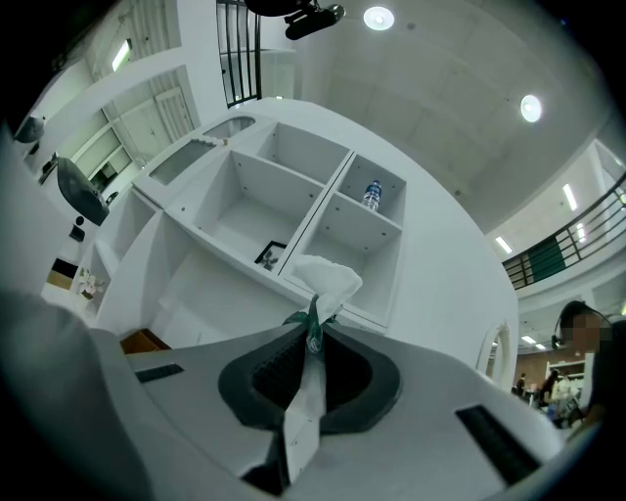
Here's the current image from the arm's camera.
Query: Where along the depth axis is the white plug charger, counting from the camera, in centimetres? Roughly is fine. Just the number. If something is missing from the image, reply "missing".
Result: missing
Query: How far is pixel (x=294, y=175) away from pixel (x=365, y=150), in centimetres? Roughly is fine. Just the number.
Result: 101
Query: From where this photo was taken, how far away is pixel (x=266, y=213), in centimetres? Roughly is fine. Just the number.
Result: 64
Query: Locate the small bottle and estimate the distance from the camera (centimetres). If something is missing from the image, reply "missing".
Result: (x=370, y=194), 53 cm
